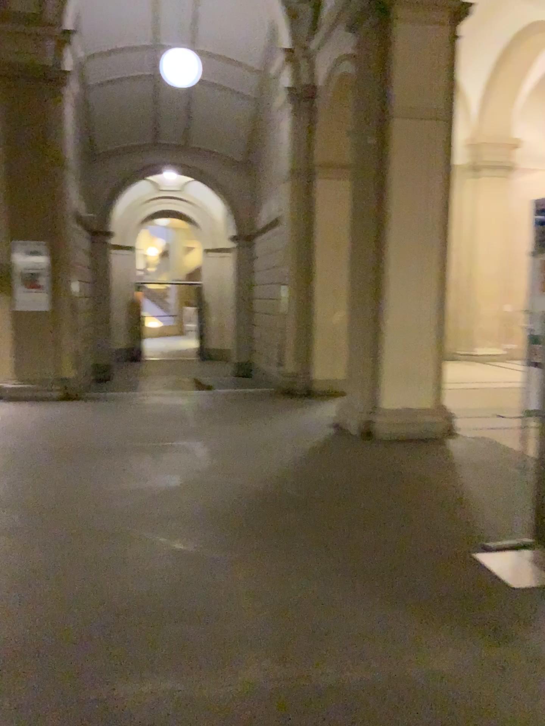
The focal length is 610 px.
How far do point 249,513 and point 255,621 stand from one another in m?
1.30

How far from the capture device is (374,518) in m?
3.82

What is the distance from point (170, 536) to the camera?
3.51 m

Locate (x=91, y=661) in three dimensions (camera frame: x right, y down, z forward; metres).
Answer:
(-0.69, 1.17, 2.32)

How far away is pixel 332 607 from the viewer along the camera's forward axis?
2742 millimetres

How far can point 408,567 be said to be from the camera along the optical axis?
3156 mm

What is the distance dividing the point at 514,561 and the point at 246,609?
1380 mm

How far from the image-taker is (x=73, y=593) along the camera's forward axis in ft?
9.27

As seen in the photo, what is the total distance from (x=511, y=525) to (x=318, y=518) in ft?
3.93

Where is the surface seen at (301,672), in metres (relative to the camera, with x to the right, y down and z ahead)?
(0.11, 1.19, 2.27)

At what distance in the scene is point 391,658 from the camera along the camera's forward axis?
93.1 inches

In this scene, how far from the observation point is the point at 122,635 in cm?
249

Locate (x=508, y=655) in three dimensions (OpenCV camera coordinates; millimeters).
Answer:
(938, 1190, 2400)

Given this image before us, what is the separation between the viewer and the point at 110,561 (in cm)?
315

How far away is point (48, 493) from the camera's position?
13.8ft
